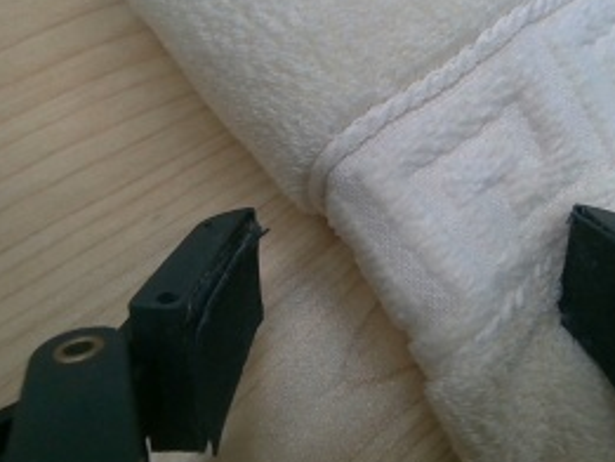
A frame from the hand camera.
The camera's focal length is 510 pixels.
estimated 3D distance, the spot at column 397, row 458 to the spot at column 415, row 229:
5.1 cm.
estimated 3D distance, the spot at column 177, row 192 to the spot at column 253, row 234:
4.5 cm.
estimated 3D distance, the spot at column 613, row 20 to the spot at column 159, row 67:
12.3 cm.
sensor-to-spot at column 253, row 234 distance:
9.4 cm.
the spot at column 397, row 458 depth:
10.5 cm.
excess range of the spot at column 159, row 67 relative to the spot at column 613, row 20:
3.2 cm.
